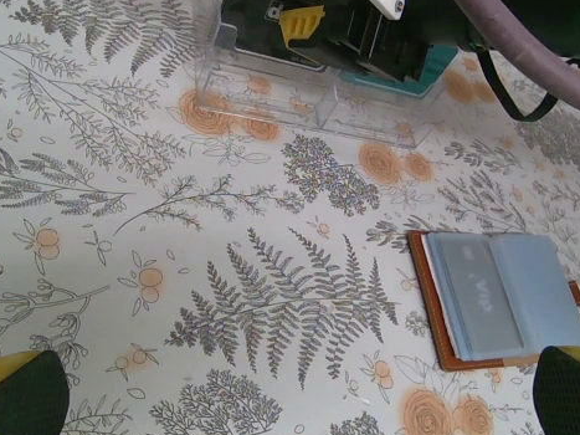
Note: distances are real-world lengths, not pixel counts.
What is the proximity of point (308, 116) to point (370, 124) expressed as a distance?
0.203 ft

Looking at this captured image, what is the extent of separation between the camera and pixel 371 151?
399 mm

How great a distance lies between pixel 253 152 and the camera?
344mm

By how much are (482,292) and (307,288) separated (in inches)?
5.66

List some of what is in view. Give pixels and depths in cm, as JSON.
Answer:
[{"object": "flower-printed table", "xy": [75, 206], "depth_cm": 27.0}]

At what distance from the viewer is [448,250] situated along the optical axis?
1.214ft

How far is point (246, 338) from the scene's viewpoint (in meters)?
0.281

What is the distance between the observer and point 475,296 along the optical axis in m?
0.361

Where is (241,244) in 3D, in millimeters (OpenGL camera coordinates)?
(-31, -17, -306)

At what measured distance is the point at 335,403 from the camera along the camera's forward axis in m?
0.288

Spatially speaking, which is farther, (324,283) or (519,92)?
(519,92)

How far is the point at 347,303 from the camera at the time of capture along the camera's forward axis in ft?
1.057

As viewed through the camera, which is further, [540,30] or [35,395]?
[540,30]

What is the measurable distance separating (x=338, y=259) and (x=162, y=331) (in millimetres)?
129

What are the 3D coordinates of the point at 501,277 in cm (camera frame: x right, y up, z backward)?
(16.6, -4.7, -38.3)

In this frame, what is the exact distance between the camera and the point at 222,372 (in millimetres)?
267

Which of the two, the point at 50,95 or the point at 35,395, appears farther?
the point at 50,95

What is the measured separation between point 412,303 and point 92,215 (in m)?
0.221
